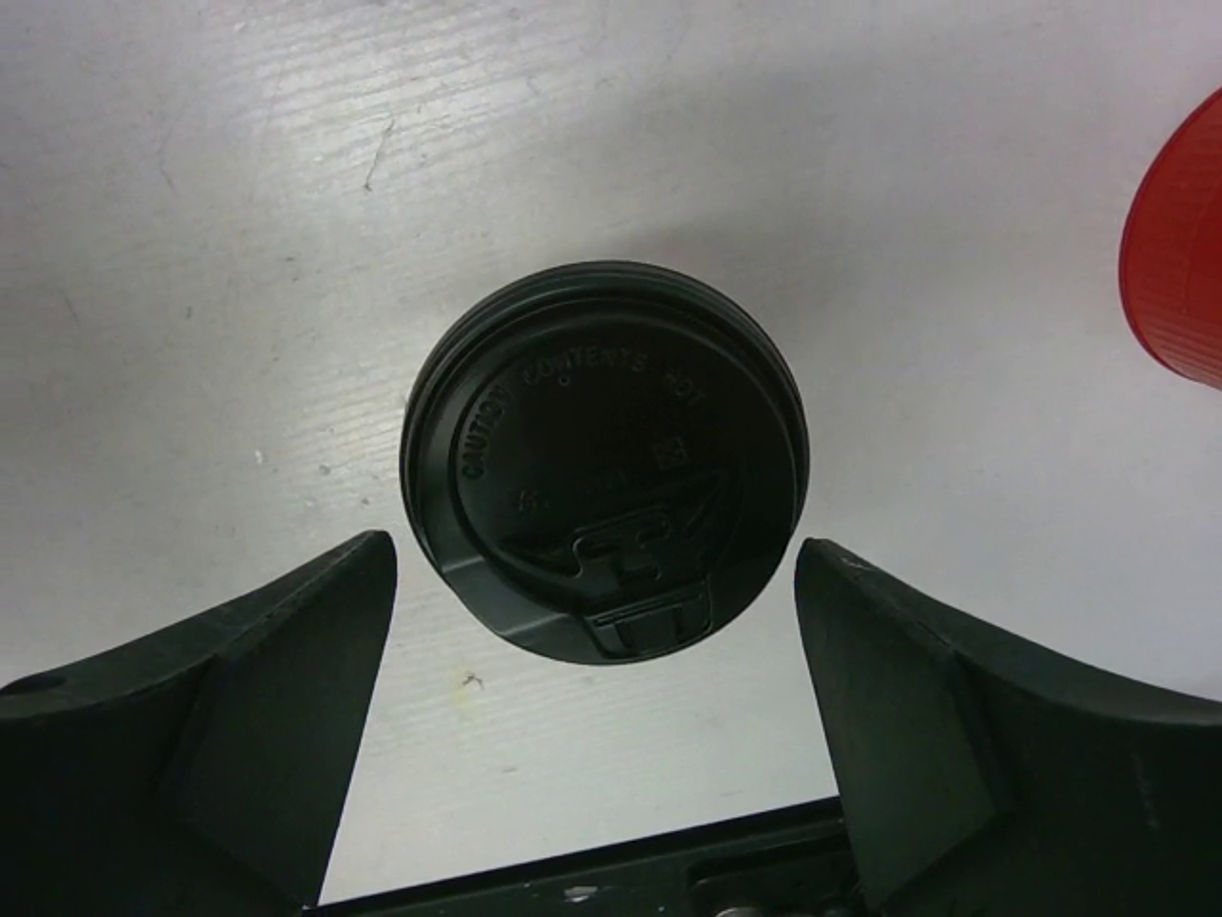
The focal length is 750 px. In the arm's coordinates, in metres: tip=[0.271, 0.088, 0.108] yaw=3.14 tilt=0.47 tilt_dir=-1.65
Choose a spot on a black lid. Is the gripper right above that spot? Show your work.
Black lid: at (606, 449)
Where the gripper would land: (591, 528)
Error right in the picture: about 0.003 m
Error up in the picture: about 0.018 m
Picture right, in the arm's axes = (cos(yaw), sin(yaw)) = (cos(3.14), sin(3.14)) = (-1.000, 0.002)
Picture up, in the arm's axes = (-sin(yaw), cos(yaw)) = (-0.002, -1.000)
Move = error right * picture right + error up * picture up = 0.003 * (-1.000, 0.002) + 0.018 * (-0.002, -1.000) = (-0.003, -0.018) m
Target = tip + move = (0.271, 0.088) + (-0.003, -0.018) = (0.268, 0.070) m
Distance to move = sqrt((-0.003)^2 + (-0.018)^2) = 0.018 m
Lined up (within 0.02 m)? 0.018 < 0.02, so yes
